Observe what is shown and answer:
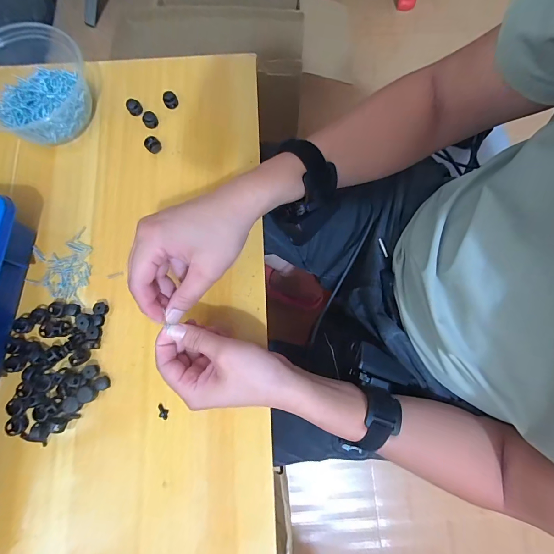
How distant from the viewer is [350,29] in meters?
0.98

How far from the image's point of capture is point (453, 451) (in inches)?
12.20

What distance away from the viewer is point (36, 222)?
0.36m

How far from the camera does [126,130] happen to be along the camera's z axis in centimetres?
38.8

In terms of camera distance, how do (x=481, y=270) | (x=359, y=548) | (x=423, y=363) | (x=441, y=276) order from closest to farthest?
(x=481, y=270) < (x=441, y=276) < (x=423, y=363) < (x=359, y=548)

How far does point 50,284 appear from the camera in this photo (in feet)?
1.14

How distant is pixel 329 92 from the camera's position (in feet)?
2.76

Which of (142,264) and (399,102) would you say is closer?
(142,264)

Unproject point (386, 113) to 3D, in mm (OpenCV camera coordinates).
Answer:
(106, -158, 302)

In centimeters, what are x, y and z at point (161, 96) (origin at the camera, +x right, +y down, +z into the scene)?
(-14.5, -22.6, 39.3)

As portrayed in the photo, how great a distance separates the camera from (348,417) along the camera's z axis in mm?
284

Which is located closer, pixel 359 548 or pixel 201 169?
pixel 201 169

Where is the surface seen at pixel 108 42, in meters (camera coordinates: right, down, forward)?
(-0.603, -0.835, 1.119)

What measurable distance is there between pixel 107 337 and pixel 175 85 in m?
0.32

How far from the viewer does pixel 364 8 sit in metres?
1.03

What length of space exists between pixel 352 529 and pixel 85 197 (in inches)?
34.42

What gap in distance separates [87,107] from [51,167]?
87 millimetres

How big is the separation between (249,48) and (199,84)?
36.5 centimetres

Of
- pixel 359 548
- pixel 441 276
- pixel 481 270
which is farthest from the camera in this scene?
pixel 359 548

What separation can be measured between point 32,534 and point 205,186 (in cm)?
39.3

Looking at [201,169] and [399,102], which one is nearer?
[399,102]

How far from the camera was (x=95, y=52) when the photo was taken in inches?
43.60

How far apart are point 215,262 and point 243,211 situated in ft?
0.16
